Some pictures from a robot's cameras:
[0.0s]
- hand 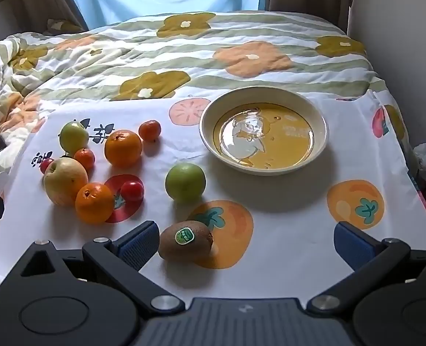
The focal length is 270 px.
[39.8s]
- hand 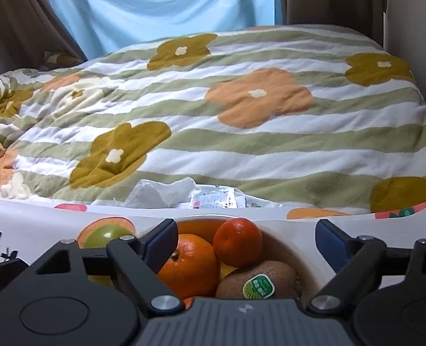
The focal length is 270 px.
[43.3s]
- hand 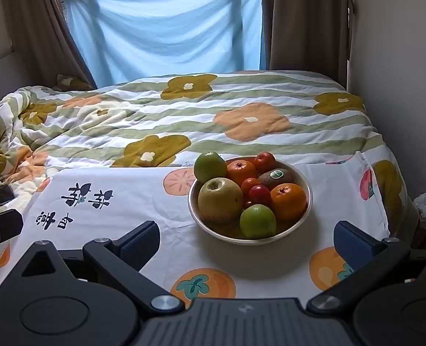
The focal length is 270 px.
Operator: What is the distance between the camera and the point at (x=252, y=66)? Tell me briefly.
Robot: Close to 168.7 cm.
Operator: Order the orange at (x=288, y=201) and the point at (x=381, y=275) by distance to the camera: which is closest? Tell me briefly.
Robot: Going with the point at (x=381, y=275).
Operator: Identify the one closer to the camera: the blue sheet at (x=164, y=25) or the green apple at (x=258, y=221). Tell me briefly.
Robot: I'd say the green apple.
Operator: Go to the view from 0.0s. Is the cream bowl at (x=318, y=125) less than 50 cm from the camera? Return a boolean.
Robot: true
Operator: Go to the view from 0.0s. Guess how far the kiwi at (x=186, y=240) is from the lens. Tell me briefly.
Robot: It's about 30.0 cm away.
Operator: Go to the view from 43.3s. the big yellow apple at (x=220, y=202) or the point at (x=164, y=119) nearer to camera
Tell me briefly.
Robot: That's the big yellow apple at (x=220, y=202).
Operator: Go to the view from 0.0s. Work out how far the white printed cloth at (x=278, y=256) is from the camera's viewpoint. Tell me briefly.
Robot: I'd estimate 31.1 cm.
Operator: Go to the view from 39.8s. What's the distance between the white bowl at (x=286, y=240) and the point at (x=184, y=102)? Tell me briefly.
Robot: Straight line: 61.8 cm.
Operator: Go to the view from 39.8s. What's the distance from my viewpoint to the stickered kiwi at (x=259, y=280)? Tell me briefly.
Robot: I'd estimate 17.8 cm.
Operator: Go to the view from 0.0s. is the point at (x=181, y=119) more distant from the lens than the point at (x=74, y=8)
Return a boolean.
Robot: false
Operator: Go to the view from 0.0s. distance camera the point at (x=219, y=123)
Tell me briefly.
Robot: It's roughly 45.2 cm from the lens.
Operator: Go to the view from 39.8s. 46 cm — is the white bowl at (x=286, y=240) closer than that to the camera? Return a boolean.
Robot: true
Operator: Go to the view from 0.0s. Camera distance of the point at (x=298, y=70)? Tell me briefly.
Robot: About 88.4 cm.
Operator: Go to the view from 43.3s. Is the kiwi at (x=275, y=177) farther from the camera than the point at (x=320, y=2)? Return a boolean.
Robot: false
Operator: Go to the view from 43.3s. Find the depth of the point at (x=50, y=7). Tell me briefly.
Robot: That's 128.6 cm.
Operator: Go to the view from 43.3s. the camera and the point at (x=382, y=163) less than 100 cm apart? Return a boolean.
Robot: true
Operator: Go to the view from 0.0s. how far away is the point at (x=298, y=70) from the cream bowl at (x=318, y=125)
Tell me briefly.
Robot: Straight line: 56.6 cm.
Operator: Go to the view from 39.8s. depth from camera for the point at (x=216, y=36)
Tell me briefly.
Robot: Approximately 99.9 cm.
